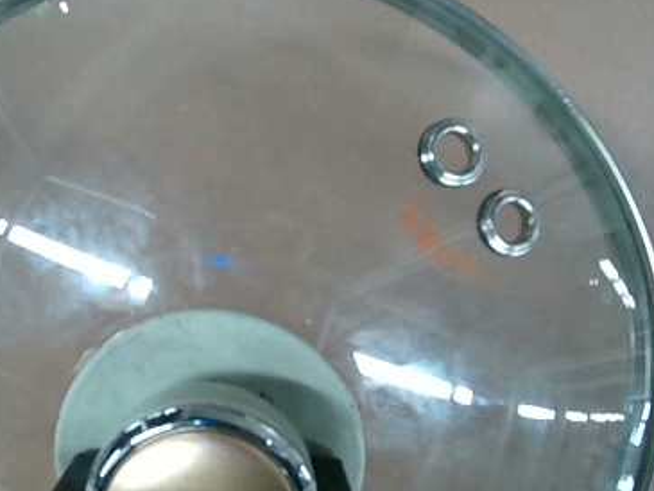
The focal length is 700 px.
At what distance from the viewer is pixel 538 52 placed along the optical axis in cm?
30.3

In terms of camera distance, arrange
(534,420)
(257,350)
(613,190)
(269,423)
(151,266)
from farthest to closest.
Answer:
(534,420) → (151,266) → (613,190) → (257,350) → (269,423)

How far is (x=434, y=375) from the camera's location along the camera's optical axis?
0.247 meters

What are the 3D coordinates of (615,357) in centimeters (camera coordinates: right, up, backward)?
(9.4, -3.7, -23.8)

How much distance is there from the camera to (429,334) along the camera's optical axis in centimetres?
25.2

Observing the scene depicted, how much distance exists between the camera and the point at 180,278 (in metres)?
0.231

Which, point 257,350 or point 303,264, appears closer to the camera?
point 257,350

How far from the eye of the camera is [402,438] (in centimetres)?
24.4

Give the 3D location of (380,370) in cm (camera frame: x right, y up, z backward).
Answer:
(1.8, -4.3, -24.3)

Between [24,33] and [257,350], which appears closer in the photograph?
[257,350]

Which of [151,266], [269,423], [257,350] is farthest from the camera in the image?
[151,266]

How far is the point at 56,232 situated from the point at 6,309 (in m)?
0.030

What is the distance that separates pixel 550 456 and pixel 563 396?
20 millimetres

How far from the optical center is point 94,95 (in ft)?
0.722

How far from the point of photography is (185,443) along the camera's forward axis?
0.127 meters

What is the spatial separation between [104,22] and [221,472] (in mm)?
162

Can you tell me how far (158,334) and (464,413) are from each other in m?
0.131

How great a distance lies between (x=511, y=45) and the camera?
0.191 m

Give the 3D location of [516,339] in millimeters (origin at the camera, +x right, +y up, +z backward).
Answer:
(65, -33, -249)

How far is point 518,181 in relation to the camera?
24.2 centimetres

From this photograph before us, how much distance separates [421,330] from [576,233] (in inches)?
2.39

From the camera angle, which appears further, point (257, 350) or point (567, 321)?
point (567, 321)

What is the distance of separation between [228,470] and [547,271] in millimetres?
155
